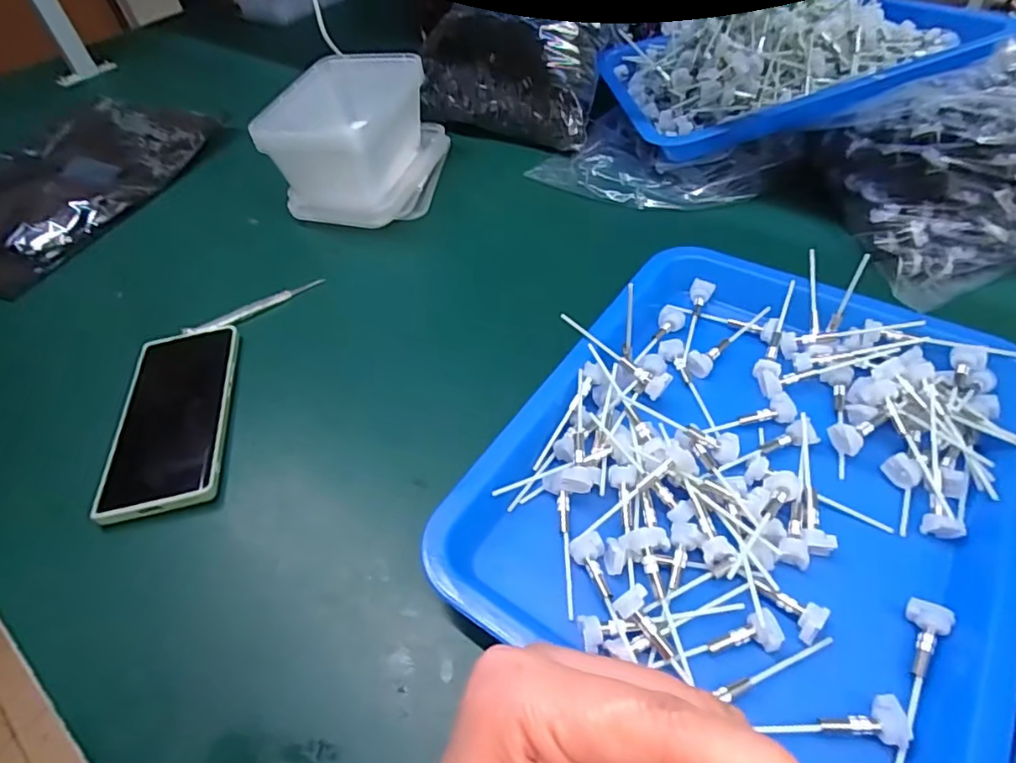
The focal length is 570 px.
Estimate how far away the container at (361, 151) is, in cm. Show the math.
Opposite edges: (252, 141), (450, 141)
Real size across the view ~ 20.0 cm
Size in the image = 450 - 252 = 198 px
Distance = focal length * real size / size in the image = 570 * 20.0 / 198 = 57.6 cm
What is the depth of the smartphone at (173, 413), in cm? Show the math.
Opposite edges: (235, 327), (94, 521)
Real size across the view ~ 16.9 cm
Size in the image = sqrt((235 - 94)**2 + (521 - 327)**2) = 240 px
Distance = focal length * real size / size in the image = 570 * 16.9 / 240 = 40.1 cm
